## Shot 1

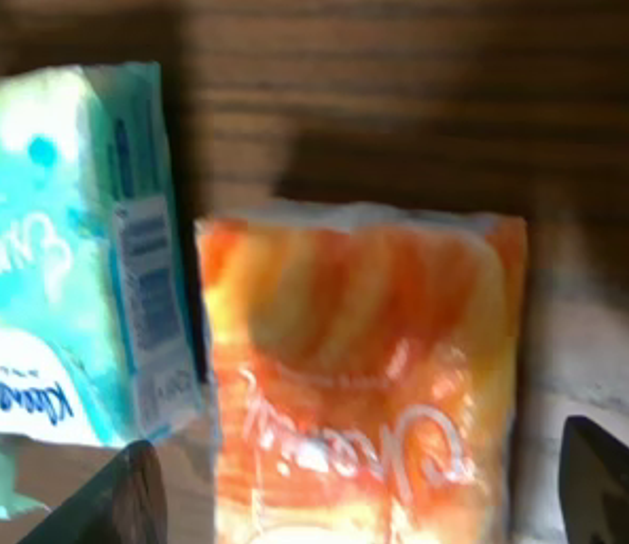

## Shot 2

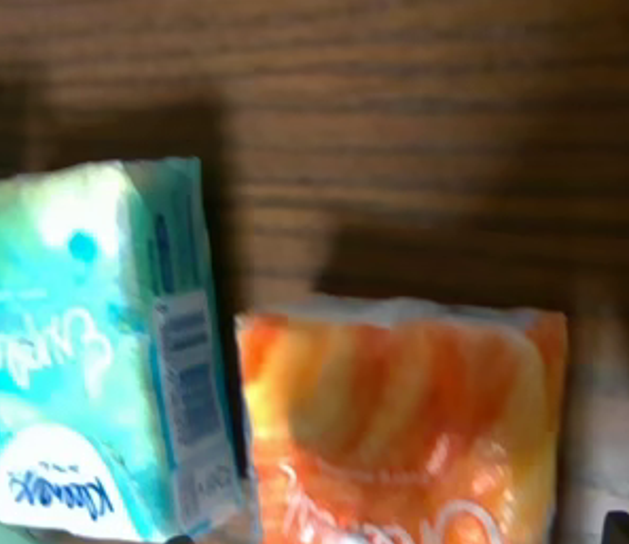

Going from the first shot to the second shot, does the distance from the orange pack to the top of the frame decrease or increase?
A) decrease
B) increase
B
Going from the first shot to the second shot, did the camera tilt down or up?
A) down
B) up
B
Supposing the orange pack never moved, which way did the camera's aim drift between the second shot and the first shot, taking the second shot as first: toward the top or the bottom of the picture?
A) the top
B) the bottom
B
